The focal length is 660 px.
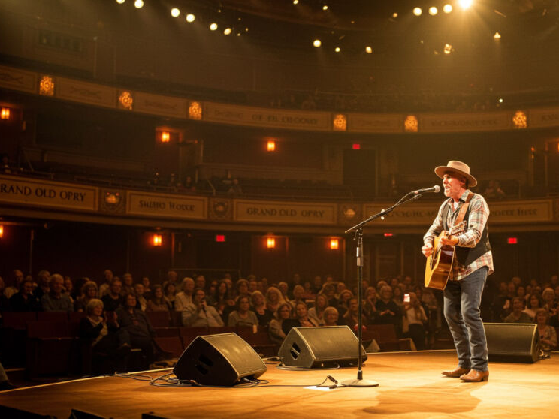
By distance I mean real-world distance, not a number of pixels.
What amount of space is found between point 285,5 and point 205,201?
585 centimetres

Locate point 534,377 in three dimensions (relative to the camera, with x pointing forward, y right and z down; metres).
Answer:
(4.56, 1.80, 1.19)

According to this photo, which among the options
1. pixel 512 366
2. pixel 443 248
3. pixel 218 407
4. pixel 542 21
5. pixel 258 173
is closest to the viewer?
pixel 218 407

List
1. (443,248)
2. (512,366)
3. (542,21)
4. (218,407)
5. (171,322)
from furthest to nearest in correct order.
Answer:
(542,21) > (171,322) > (512,366) > (443,248) > (218,407)

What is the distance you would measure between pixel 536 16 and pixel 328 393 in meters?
15.4

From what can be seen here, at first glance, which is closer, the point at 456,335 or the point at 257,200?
the point at 456,335

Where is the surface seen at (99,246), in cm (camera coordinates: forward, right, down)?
(1724, -463, 96)

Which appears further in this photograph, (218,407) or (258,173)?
(258,173)

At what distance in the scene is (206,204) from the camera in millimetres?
16779

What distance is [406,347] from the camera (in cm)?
898

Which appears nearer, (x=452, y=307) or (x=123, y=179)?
(x=452, y=307)

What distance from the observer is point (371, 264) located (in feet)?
63.7

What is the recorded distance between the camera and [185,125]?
60.9 feet

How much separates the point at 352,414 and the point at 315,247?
16.0m

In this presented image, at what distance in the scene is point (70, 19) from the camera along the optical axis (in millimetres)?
17905

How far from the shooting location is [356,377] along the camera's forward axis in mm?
4564

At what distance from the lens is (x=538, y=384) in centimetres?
415

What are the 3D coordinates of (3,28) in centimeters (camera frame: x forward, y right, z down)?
(1704, -697, -457)

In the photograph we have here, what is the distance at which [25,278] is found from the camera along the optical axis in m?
10.3

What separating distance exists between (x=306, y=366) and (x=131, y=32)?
51.8 ft

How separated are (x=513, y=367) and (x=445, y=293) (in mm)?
1292

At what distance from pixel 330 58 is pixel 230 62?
124 inches

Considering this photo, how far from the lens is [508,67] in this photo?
1979 centimetres
